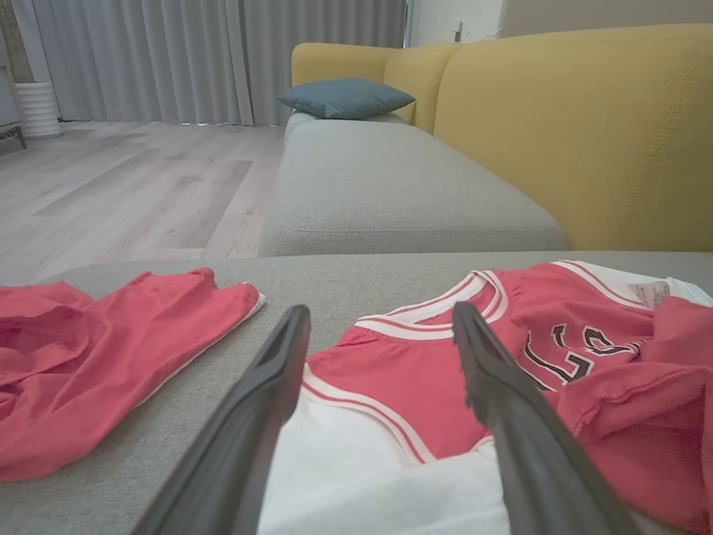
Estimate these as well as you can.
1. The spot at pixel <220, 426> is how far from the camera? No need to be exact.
6 cm
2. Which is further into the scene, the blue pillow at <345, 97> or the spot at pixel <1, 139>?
the spot at pixel <1, 139>
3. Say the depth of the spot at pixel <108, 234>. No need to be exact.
132 cm
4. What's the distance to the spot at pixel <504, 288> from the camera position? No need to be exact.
34 cm
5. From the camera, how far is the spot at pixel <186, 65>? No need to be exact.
323 cm
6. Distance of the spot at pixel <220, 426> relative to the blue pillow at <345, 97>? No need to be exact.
169 cm
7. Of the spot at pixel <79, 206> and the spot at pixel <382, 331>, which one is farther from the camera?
the spot at pixel <79, 206>
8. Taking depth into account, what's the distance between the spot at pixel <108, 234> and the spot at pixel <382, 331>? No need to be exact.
138 cm
